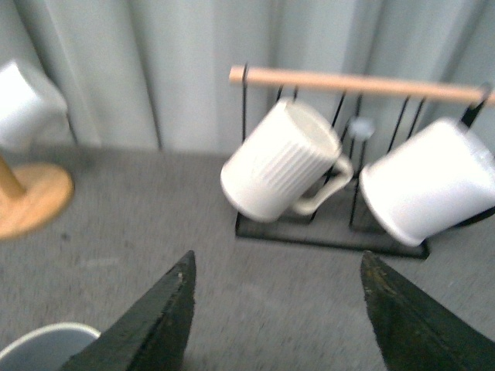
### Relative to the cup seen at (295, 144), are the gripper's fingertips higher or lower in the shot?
lower

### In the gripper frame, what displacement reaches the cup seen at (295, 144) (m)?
0.030 to the right, 0.025 down and 0.162 forward

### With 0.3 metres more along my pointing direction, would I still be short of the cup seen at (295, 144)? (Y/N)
N

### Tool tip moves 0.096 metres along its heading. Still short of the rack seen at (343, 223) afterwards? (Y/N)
Y

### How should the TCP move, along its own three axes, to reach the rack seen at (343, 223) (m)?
0.108 to the right, 0.157 down and 0.232 forward

